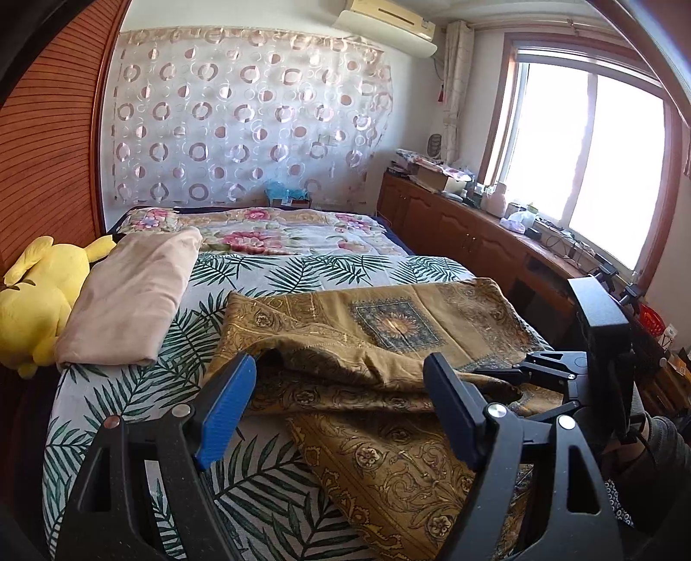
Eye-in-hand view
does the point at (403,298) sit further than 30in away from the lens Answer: No.
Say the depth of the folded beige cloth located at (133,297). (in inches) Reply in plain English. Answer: Looking through the camera, the folded beige cloth located at (133,297) is about 9.2in away.
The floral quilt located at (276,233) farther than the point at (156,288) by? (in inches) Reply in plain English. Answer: Seen from the camera, the floral quilt located at (276,233) lies further off than the point at (156,288) by about 36.3in.
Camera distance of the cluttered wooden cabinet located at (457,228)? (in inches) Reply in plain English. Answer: Along the camera's viewing axis, the cluttered wooden cabinet located at (457,228) is 60.7in out.
